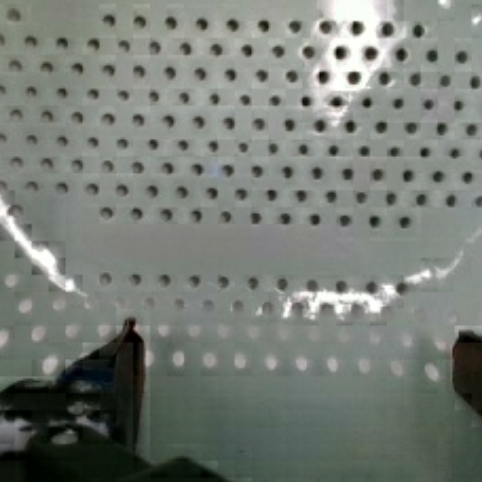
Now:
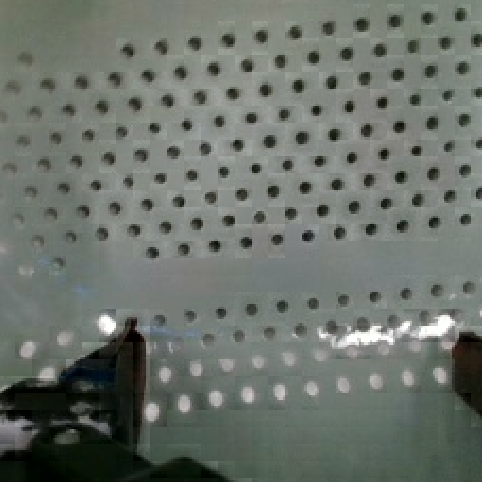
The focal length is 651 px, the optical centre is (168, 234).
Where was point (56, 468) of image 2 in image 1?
on the gripper
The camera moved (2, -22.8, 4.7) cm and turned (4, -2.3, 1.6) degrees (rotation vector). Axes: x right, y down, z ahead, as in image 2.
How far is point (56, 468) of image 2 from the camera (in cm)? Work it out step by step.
Match in image 1: it moves with the camera, so can't triangulate
Depth ≈ 9.7 cm
